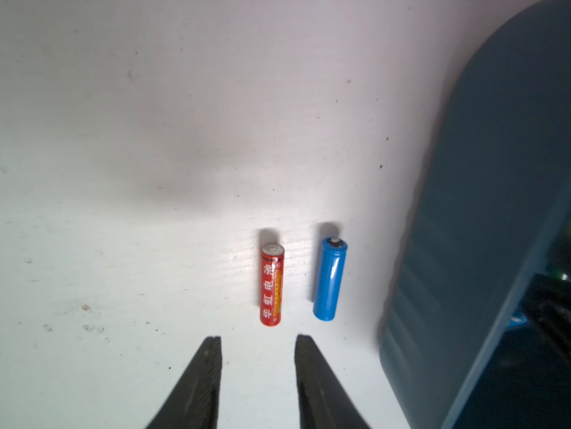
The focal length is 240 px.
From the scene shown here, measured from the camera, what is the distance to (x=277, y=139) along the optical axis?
0.374 ft

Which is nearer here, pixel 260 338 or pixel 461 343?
pixel 461 343

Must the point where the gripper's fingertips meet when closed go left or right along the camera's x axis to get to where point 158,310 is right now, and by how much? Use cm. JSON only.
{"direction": "left", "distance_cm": 6.7}

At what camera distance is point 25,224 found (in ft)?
0.343

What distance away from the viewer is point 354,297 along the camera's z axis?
165 mm

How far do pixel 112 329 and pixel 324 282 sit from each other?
0.132 meters

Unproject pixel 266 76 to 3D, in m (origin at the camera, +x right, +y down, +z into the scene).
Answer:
(-0.009, -0.056, 0.103)

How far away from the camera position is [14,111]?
0.088 metres

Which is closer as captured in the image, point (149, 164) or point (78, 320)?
point (149, 164)

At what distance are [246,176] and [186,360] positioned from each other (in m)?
0.128

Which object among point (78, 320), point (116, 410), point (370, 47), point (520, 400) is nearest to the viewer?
point (370, 47)

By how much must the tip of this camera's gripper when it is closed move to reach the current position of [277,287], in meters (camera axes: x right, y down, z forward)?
(0.005, -0.012, 0.037)

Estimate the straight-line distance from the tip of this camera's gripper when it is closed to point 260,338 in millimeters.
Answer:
76

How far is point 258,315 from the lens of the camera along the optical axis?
156mm

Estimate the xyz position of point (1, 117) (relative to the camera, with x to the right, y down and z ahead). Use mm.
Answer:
(-119, -38, 87)

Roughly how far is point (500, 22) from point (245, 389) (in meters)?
0.248

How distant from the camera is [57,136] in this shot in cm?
9.4

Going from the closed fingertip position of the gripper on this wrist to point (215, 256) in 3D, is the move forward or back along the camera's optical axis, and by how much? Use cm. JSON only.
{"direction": "forward", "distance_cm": 3.7}

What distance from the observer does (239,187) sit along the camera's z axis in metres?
0.119

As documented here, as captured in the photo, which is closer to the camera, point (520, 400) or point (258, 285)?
point (258, 285)

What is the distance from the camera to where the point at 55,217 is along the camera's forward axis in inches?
4.19

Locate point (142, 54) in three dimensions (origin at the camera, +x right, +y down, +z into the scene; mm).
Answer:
(-58, -61, 90)

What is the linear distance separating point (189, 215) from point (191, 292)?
47mm

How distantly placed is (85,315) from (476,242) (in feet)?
0.657

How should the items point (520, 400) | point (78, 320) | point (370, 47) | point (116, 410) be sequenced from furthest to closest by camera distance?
point (520, 400) > point (116, 410) > point (78, 320) > point (370, 47)

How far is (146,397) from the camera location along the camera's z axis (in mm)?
166
